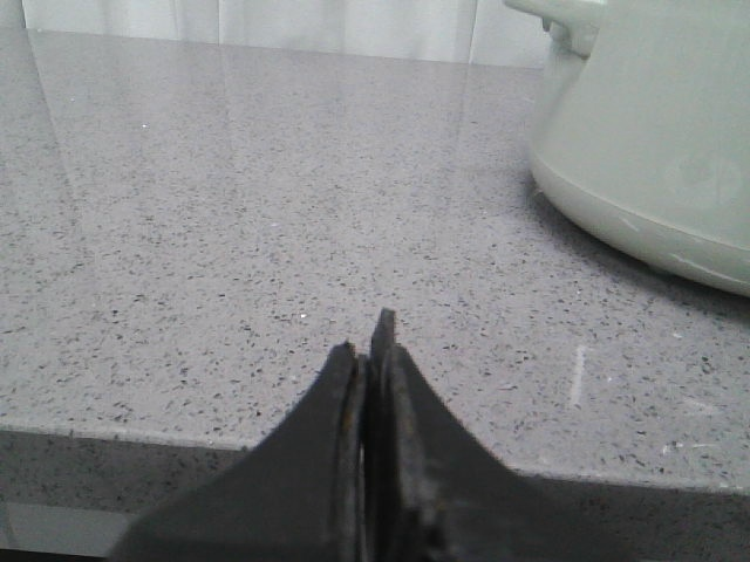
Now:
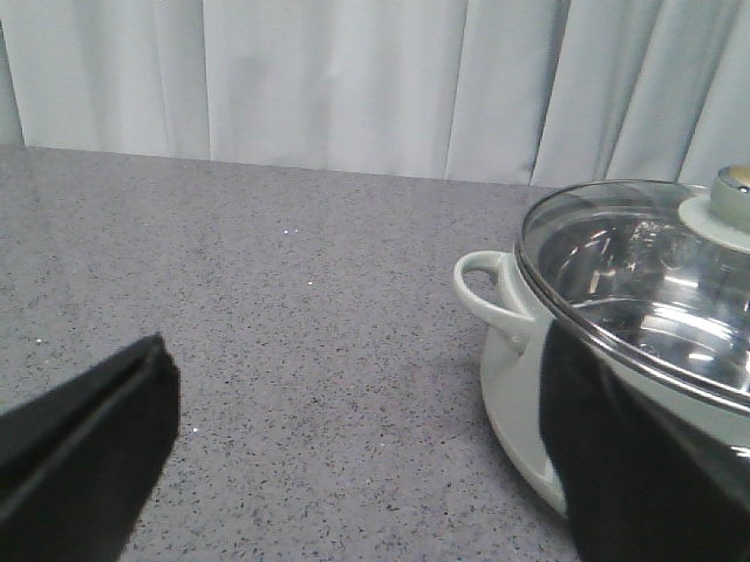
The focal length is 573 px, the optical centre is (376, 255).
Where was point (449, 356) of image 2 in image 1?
[486, 165]
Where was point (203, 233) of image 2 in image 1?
[211, 85]
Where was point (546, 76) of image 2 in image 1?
out of view
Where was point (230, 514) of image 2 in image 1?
[242, 255]
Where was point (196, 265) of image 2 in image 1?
[203, 102]
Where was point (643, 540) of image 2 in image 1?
on the gripper
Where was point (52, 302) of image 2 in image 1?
[46, 118]
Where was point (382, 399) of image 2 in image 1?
[413, 189]
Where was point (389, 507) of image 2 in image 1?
[427, 257]
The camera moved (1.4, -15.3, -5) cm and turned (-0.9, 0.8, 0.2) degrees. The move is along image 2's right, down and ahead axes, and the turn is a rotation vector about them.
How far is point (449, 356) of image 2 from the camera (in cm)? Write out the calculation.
Match in image 1: (486, 165)
Lens distortion: small
Without the rotation = (486, 165) rotated by (0.9, -0.8, -0.2) degrees = (478, 156)
Disparity in y = 156 − 356 = -200 px
Pixels from centre = 156 − 255 = -99 px
Depth = (focal length × move down − pixels from centre × move ahead) / disparity = (573 × (-15.3) − (-99) × (-5)) / (-200) = (-8766.9 − 495) / (-200) = -9261.9 / (-200) = 46.3 cm
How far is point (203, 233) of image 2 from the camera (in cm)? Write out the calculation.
Match in image 1: (211, 85)
Lens distortion: small
Without the rotation = (211, 85) rotated by (0.9, -0.8, -0.2) degrees = (201, 75)
Disparity in y = 75 − 233 = -158 px
Pixels from centre = 75 − 255 = -180 px
Depth = (focal length × move down − pixels from centre × move ahead) / disparity = (573 × (-15.3) − (-180) × (-5)) / (-158) = (-8766.9 − 900) / (-158) = -9666.9 / (-158) = 61.2 cm
